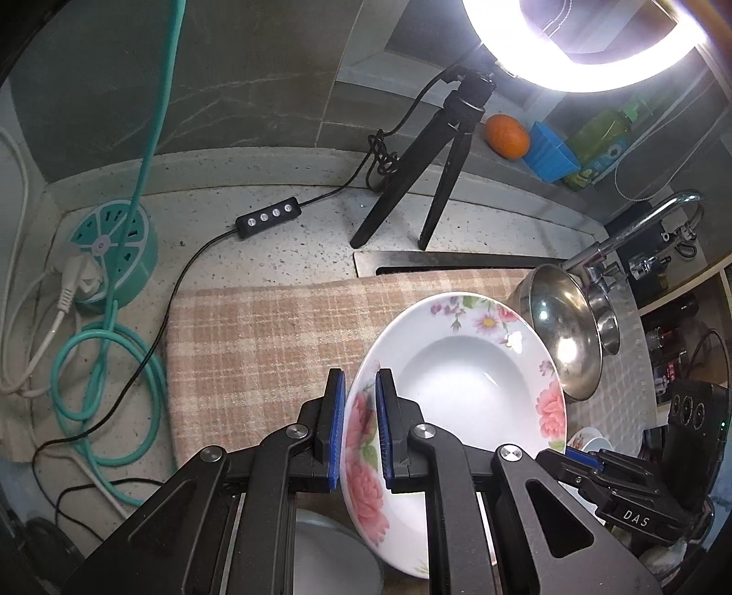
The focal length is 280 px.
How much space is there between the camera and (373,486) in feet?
0.376

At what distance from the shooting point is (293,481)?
2.52 inches

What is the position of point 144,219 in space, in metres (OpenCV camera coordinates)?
(-0.207, -0.081, 0.202)

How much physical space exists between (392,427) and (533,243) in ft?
1.592

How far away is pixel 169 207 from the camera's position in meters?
0.244

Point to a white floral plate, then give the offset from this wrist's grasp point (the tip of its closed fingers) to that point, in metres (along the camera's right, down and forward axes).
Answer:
(458,389), offset (0.063, 0.021, 0.039)

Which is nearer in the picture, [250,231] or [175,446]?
[175,446]

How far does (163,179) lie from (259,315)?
0.663 feet

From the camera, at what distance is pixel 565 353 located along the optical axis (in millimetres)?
260

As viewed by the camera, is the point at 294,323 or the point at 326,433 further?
the point at 294,323

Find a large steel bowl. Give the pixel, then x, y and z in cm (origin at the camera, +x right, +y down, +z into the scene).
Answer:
(563, 330), at (23.9, 3.1, 27.0)

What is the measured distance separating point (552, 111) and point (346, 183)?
17.87 inches

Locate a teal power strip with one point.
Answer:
[115, 247]

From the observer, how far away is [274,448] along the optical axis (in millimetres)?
69

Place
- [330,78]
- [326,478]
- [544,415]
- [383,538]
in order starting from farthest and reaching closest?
[330,78] > [544,415] > [383,538] > [326,478]

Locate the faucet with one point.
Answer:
(641, 224)

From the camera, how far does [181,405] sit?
158 mm

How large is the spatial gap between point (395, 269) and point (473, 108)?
0.184 meters

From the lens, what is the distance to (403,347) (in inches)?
5.85

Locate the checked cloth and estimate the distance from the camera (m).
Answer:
(256,348), 0.197 m

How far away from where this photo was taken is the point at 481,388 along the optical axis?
175 millimetres

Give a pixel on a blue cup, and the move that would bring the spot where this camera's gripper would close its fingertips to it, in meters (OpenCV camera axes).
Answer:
(549, 156), offset (0.305, -0.274, 0.203)

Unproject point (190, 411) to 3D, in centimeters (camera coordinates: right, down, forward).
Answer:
(-11.9, 7.5, 15.9)
